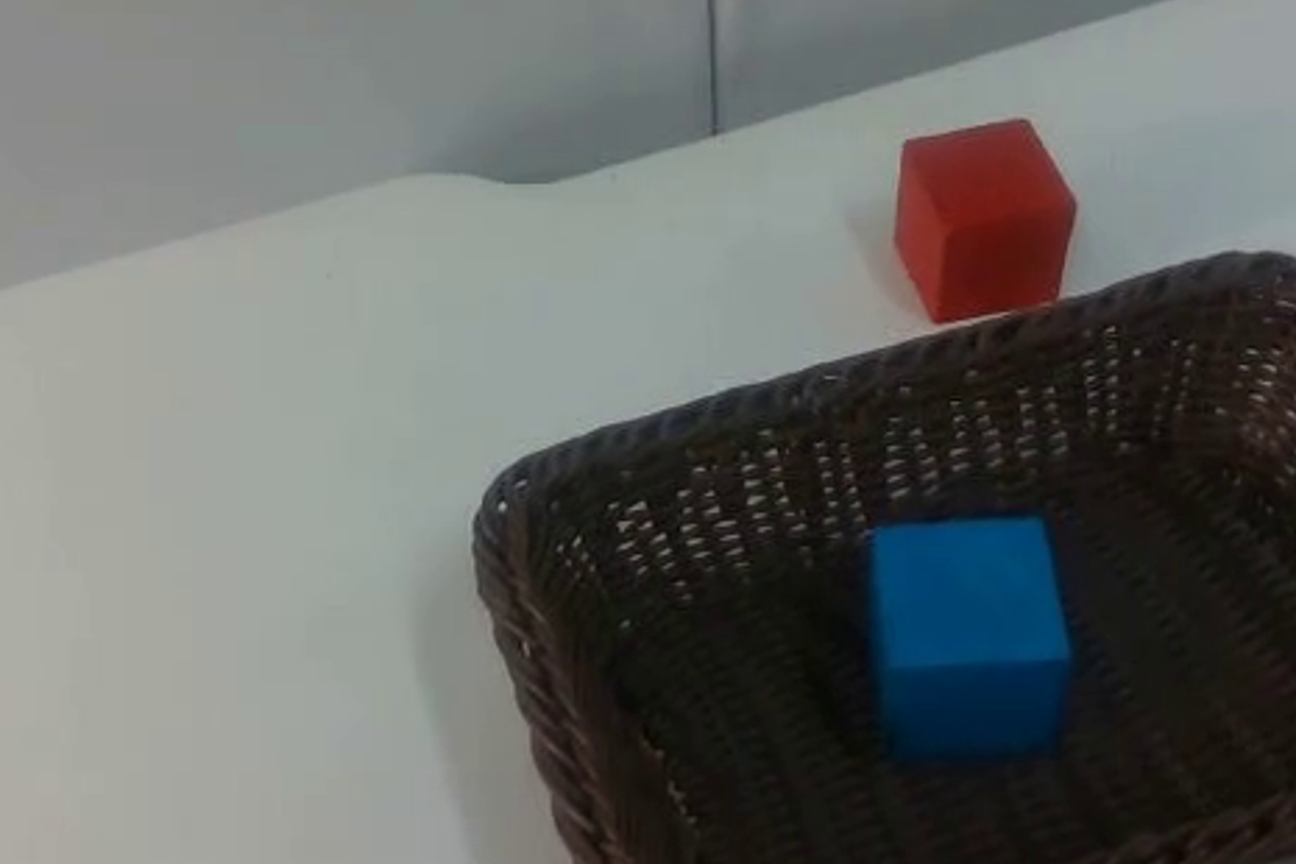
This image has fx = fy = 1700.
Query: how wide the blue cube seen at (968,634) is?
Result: 5.4 cm
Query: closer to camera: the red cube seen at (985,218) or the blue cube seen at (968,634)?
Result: the blue cube
